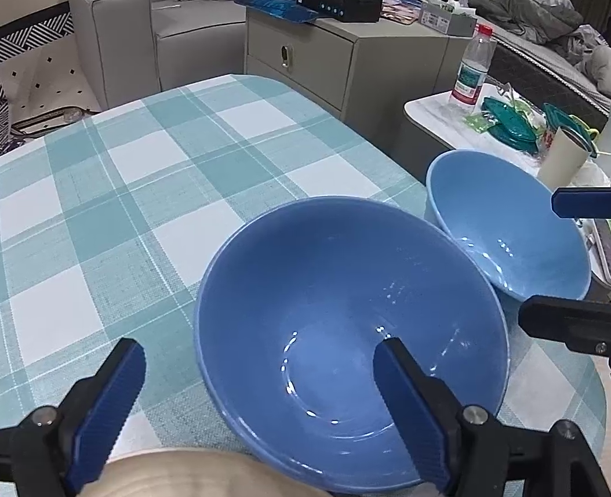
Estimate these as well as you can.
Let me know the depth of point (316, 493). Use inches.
Roughly 6.4 inches.
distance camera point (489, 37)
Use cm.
The depth is 58.2 centimeters.
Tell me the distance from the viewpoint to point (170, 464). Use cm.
The depth is 15.9 centimeters.
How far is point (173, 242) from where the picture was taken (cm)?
It's 29.1 centimeters away.
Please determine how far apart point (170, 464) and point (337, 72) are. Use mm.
Approximately 735 millimeters.
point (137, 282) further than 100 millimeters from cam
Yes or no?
yes
